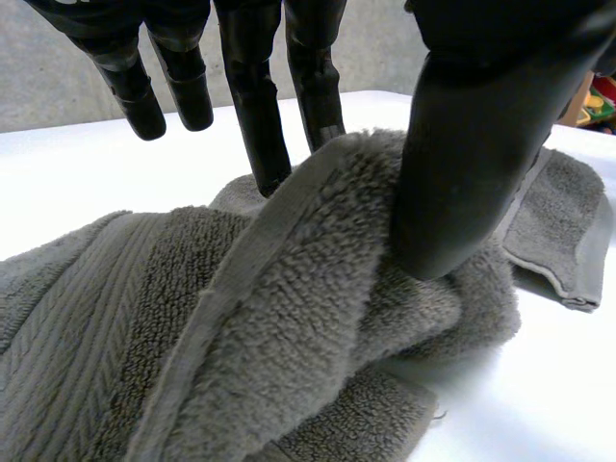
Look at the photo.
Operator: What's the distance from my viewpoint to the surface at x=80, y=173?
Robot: 45.4 centimeters.
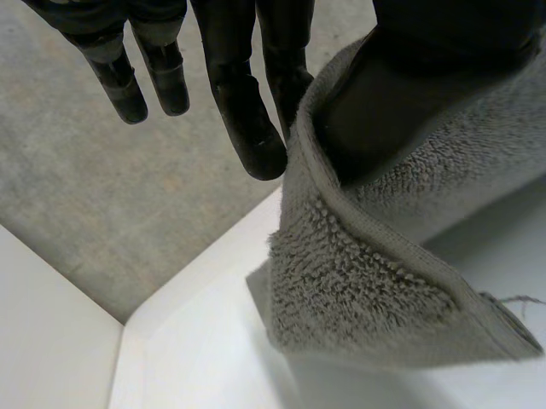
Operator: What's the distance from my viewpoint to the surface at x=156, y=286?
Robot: 67.4 centimeters.
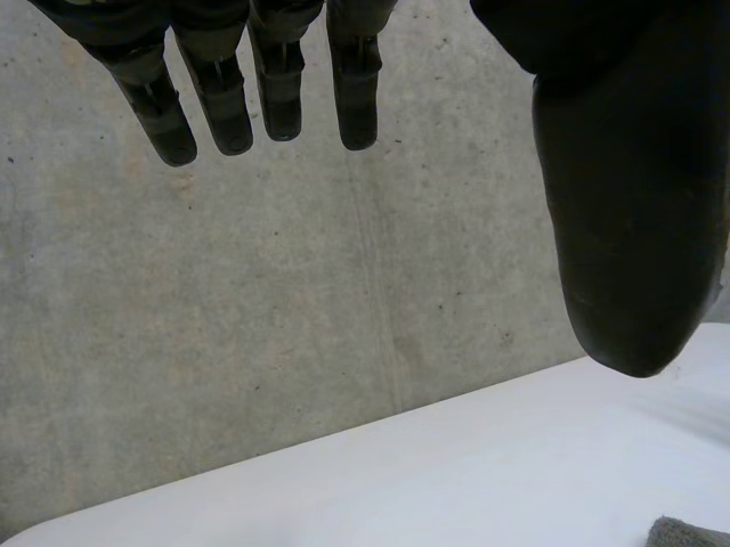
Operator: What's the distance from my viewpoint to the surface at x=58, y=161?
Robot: 57.4 centimeters.
